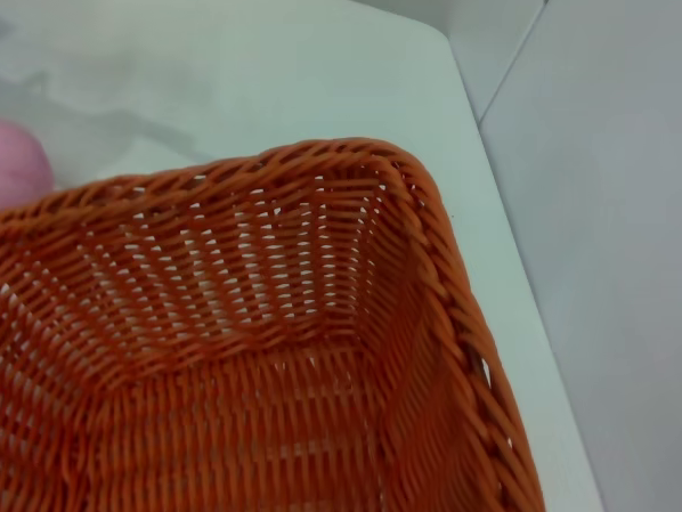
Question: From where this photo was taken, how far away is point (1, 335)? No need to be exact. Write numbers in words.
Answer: twenty-eight centimetres

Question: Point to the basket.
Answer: (253, 365)

